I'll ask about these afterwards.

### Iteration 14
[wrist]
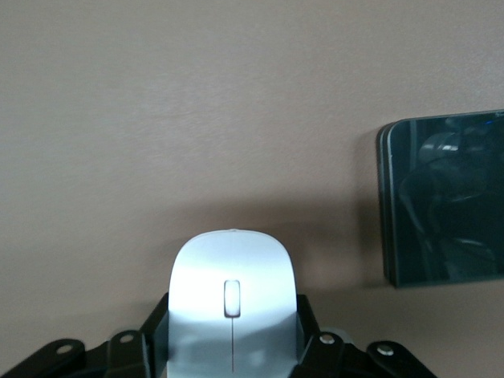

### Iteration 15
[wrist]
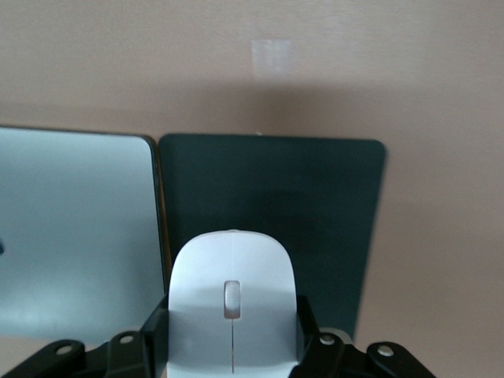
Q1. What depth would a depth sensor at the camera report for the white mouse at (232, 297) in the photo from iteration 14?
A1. ~5.4 inches

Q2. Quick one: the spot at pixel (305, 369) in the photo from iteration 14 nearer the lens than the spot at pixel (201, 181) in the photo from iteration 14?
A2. yes

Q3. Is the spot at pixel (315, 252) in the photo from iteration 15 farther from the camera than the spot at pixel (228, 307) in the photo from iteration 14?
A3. yes

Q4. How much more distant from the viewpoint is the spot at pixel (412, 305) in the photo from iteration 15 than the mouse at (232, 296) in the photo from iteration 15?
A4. ~4.5 inches

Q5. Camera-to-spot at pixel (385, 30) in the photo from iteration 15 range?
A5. ~7.4 inches

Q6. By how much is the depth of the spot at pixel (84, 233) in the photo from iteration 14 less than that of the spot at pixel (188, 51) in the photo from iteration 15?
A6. 1.4 inches

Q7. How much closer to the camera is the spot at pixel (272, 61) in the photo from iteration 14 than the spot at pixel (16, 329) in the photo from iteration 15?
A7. 5.5 inches

